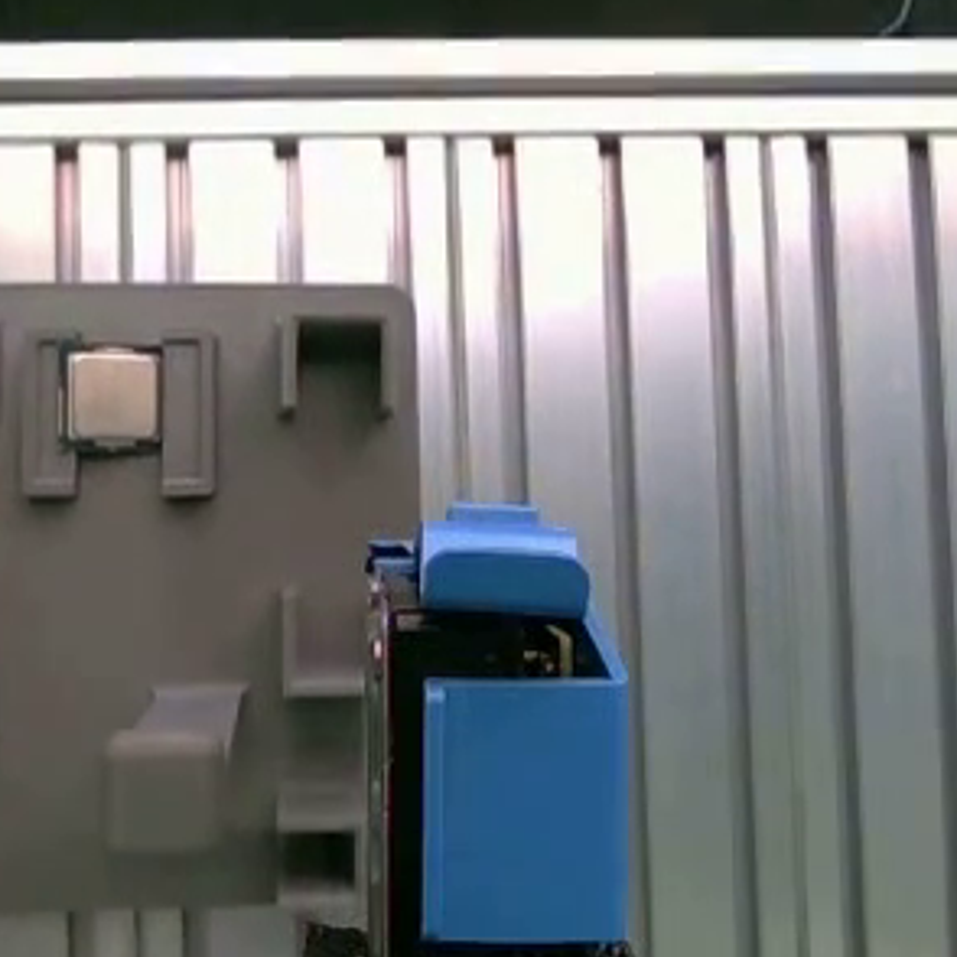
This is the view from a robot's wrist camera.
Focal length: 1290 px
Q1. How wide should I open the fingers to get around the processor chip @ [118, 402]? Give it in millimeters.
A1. 32 millimeters wide.

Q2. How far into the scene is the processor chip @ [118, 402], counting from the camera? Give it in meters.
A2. Close to 0.440 meters.

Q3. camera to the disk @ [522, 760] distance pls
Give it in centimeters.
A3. Around 11.5 centimeters.

